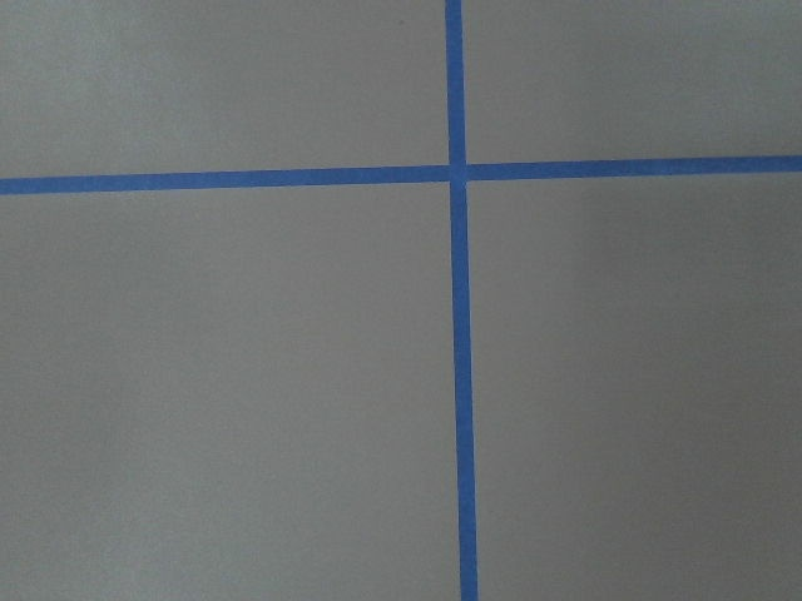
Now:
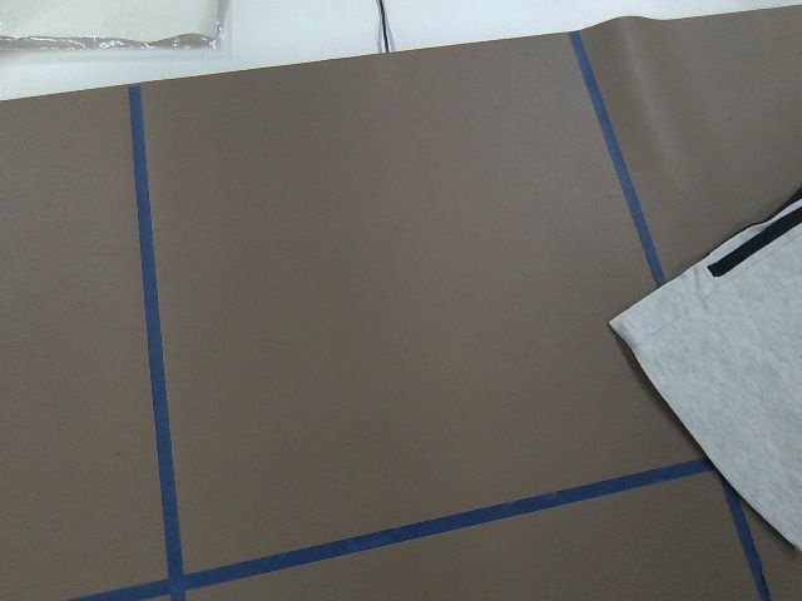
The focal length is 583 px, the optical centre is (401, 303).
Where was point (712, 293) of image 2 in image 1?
out of view
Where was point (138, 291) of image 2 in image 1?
out of view
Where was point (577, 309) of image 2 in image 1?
out of view
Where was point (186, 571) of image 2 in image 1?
[468, 162]
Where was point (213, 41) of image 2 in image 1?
out of view
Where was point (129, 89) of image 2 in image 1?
out of view
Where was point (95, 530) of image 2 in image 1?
[372, 101]
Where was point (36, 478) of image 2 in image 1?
[309, 36]
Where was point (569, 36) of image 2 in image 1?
out of view
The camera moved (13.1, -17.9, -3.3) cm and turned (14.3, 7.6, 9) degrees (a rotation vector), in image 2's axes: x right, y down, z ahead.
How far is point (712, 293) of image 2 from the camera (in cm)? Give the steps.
In image 1: out of view, so can't triangulate
Depth ≈ 47.4 cm
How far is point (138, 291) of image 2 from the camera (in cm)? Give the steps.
In image 1: out of view, so can't triangulate
Depth ≈ 44.5 cm
